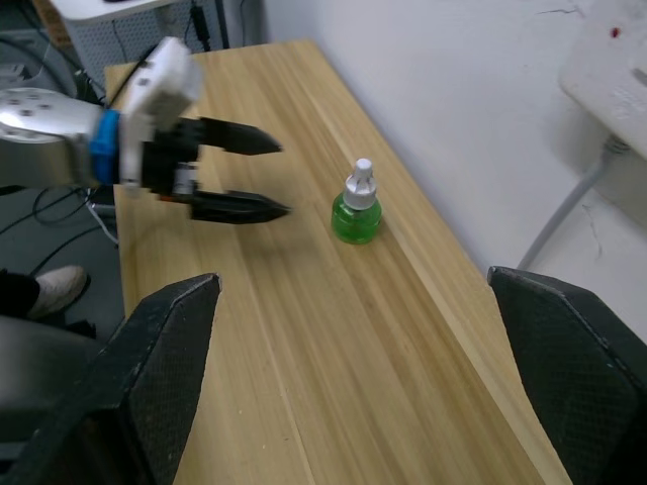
Prompt: Does the white cap measure less than 5 centimetres from side to side?
Response: yep

Prompt: How long is the white cap, as best you can tell? Answer in a sentence.
Response: The true length of the white cap, not its pixel size, is 4.5 centimetres.

Prompt: How far does the white cap lie from the point of view of this shot? Answer in a sentence.
Response: From the lens, the white cap is about 34.4 centimetres away.

